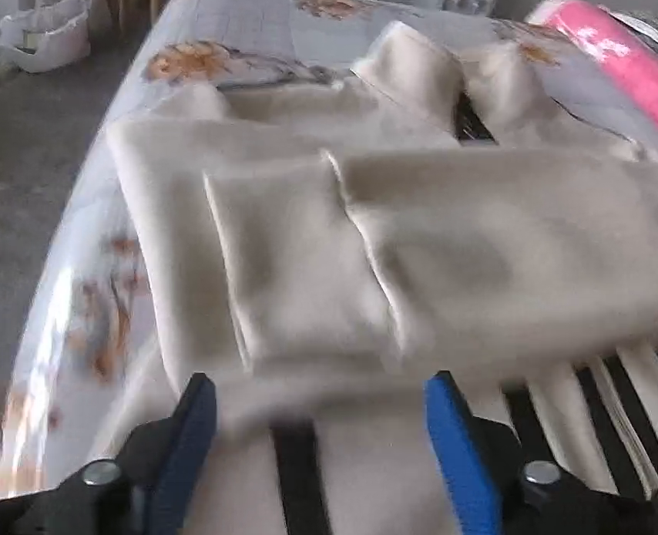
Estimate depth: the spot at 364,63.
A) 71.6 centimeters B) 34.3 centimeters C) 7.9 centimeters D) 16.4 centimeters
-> B) 34.3 centimeters
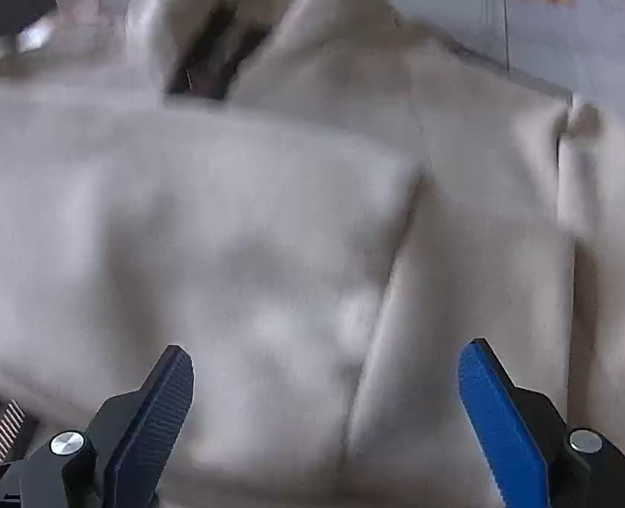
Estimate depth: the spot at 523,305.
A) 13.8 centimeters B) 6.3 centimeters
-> A) 13.8 centimeters
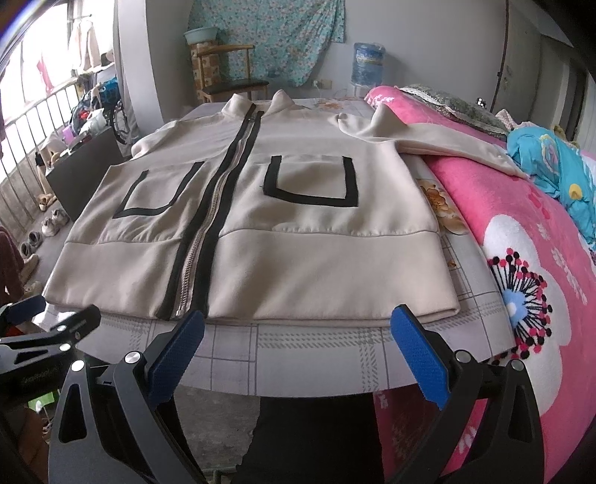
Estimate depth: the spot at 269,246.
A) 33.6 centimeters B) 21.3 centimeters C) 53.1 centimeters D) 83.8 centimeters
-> B) 21.3 centimeters
